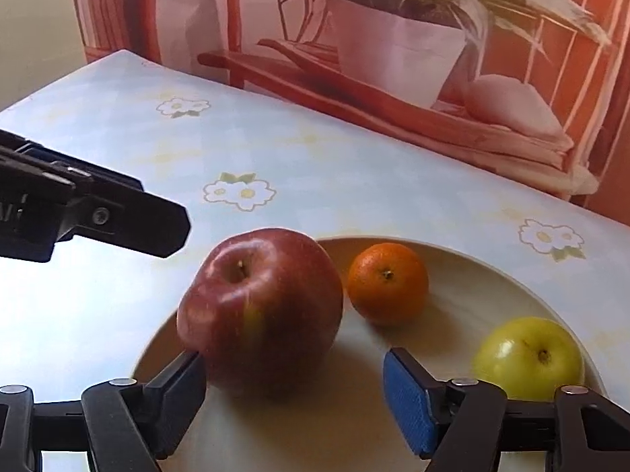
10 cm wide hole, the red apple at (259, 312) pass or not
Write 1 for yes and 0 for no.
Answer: 1
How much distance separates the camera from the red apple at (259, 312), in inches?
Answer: Approximately 7.0 in
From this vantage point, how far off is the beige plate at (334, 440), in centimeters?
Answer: Approximately 19.5 cm
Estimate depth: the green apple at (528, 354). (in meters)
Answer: Approximately 0.176 m
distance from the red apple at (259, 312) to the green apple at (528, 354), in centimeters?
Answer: Approximately 10.4 cm
